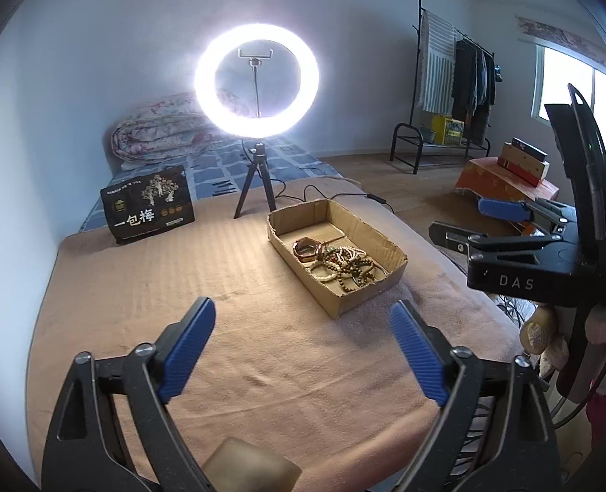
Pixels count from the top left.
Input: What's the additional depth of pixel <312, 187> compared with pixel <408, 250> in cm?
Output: 22.5
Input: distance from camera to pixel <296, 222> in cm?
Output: 56.0
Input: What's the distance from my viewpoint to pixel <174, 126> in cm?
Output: 98.3
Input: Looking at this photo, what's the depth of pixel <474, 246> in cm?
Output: 12.4
